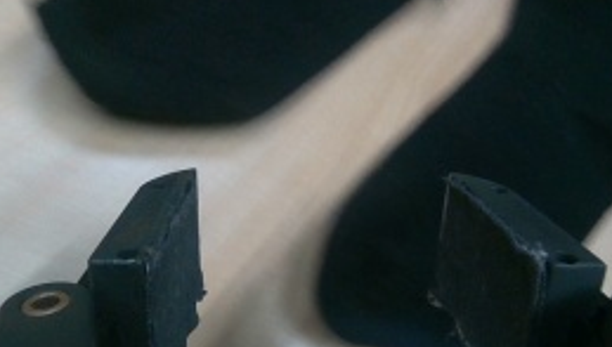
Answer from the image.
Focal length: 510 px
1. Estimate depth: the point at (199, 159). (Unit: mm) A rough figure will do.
161 millimeters
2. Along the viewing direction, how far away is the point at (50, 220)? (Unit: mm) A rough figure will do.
136 millimeters
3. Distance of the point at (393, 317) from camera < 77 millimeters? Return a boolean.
False
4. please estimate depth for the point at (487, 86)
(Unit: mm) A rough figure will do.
220 millimeters
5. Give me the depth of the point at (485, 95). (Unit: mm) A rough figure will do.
216 millimeters
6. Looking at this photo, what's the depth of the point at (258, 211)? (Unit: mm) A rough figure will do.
159 millimeters
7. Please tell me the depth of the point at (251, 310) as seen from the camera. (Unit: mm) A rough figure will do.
143 millimeters
